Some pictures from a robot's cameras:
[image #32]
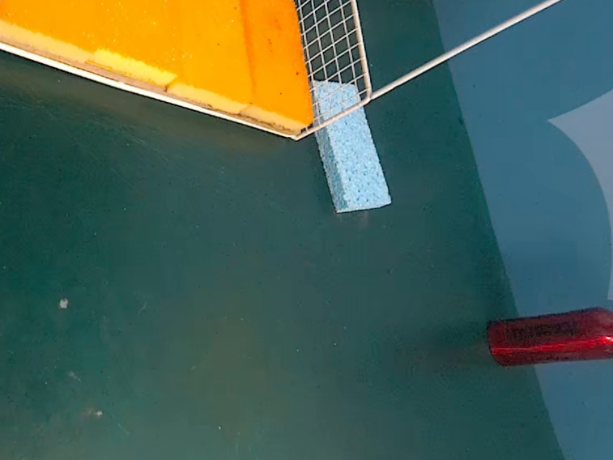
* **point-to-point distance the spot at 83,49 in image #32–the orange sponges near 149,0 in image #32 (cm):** 7.1
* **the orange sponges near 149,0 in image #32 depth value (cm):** 35.0
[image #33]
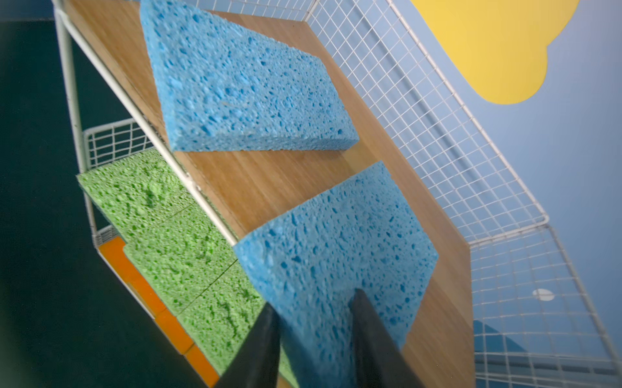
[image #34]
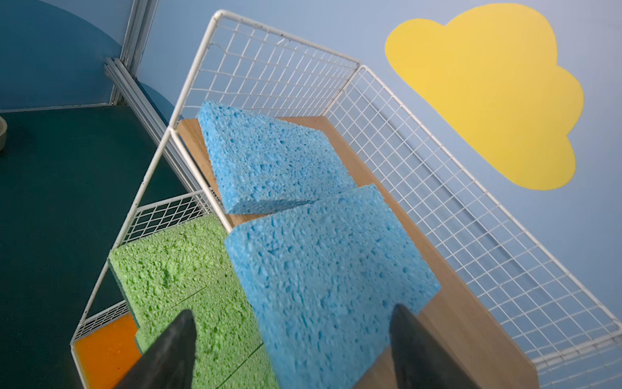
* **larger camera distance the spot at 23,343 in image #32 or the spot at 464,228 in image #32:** spot at 464,228 in image #32
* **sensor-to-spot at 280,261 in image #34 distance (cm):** 13.3
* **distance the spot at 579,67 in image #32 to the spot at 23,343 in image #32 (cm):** 72.2
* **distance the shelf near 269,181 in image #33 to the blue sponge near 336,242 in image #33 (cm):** 4.6
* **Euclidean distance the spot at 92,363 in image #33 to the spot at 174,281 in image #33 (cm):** 28.1
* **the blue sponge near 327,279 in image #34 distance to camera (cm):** 14.4
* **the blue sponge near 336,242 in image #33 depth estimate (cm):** 9.8
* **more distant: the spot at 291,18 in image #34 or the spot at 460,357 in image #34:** spot at 291,18 in image #34
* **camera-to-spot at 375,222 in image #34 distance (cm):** 18.7
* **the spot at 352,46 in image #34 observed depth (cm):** 38.6
